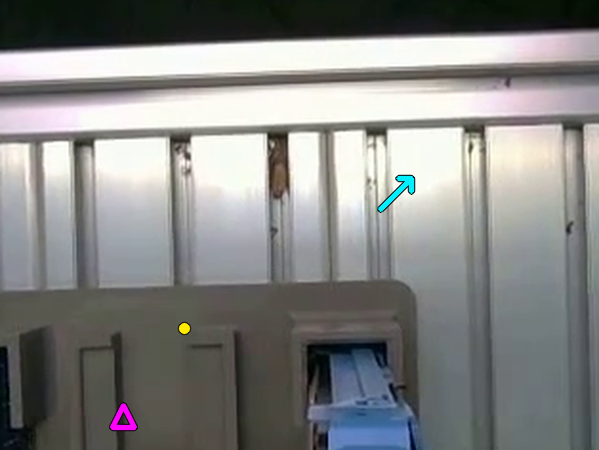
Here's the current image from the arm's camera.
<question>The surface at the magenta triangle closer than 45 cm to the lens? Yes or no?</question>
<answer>yes</answer>
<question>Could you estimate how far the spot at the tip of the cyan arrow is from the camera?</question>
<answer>30.6 cm</answer>
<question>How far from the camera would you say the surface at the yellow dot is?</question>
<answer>30.0 cm</answer>
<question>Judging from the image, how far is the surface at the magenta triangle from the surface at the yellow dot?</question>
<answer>4.2 cm</answer>
